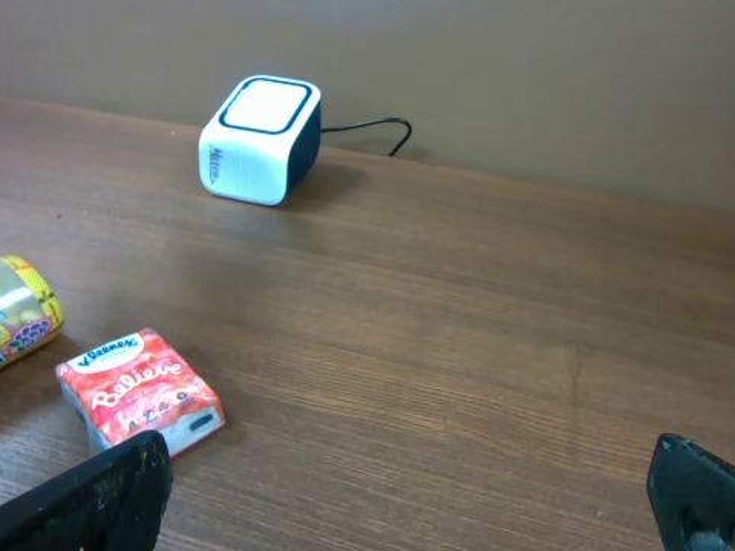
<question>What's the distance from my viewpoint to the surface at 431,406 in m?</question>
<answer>Looks like 0.294 metres.</answer>
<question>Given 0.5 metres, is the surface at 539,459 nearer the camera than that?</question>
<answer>Yes</answer>
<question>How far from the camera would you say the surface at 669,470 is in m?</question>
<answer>Somewhere near 0.083 metres.</answer>
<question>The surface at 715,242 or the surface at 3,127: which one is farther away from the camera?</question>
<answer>Farther: the surface at 3,127</answer>
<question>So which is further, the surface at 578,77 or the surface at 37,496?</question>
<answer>The surface at 578,77 sits farther back.</answer>
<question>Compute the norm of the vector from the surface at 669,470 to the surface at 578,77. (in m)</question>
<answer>About 0.518 metres.</answer>
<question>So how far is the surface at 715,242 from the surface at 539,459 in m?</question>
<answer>roughly 0.360 metres</answer>
